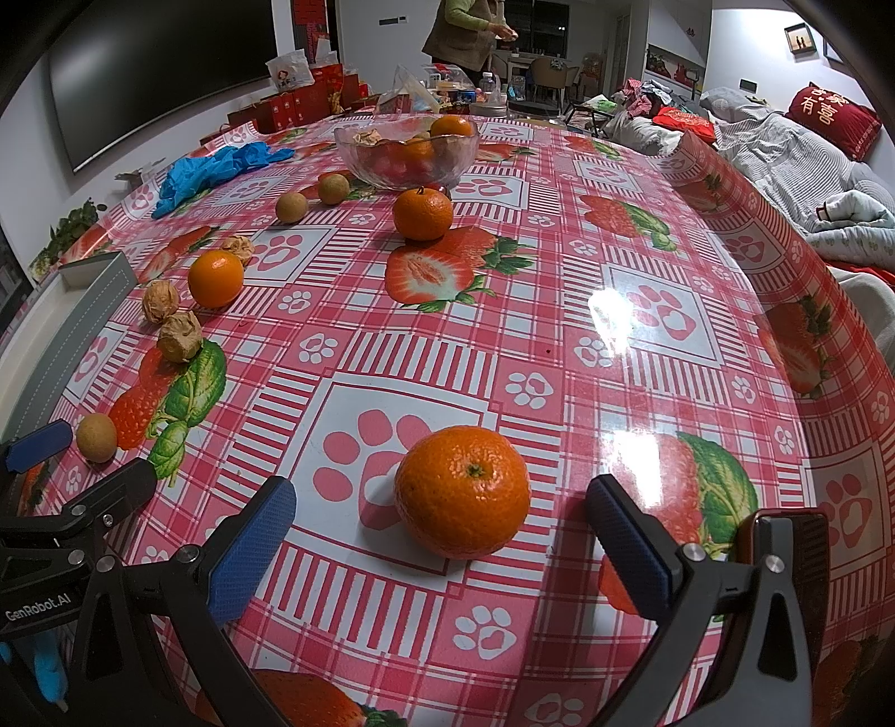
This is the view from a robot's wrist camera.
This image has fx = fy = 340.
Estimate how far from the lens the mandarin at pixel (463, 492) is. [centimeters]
8.2 cm
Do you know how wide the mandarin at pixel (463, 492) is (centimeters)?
3.7 cm
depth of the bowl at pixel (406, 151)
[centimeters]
21.6 cm
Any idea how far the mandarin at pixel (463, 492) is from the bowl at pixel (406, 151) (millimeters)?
243 mm
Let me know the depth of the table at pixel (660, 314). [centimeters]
16.8 cm
